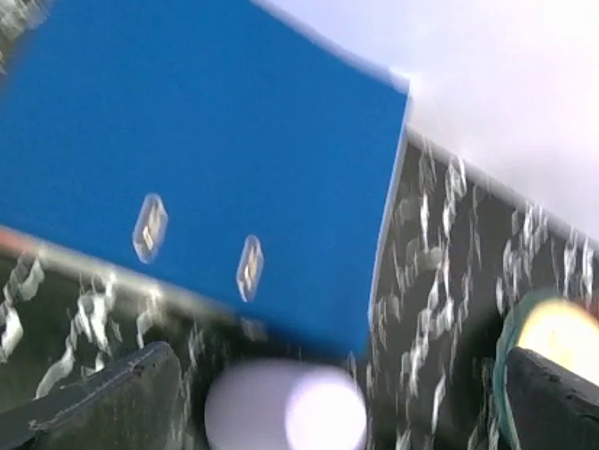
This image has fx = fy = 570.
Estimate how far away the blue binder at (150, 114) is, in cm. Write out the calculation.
Actual size ≈ 31.3 cm
Opposite edges: (10, 69), (391, 192)
Size in the image = √((391 − 10)² + (192 − 69)²) = 400 px
Depth = focal length × actual size / size in the image = 570 × 31.3 / 400 = 44.6 cm
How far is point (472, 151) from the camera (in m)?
0.668
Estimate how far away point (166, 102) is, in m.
0.426
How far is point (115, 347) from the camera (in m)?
0.447
